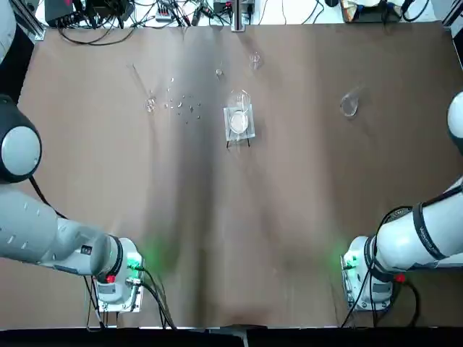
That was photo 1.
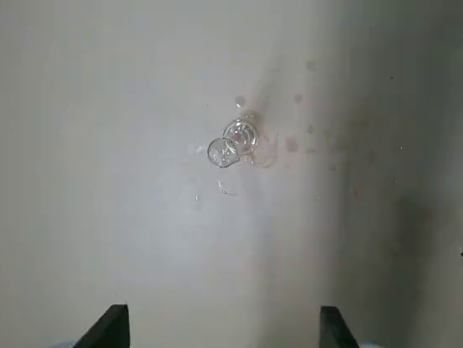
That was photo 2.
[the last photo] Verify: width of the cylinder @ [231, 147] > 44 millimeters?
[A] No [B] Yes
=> B
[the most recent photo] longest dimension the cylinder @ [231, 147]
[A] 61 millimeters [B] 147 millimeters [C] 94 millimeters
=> C
